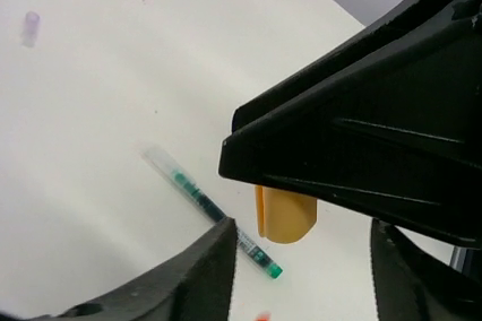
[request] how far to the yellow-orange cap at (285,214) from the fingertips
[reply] 0.007 meters
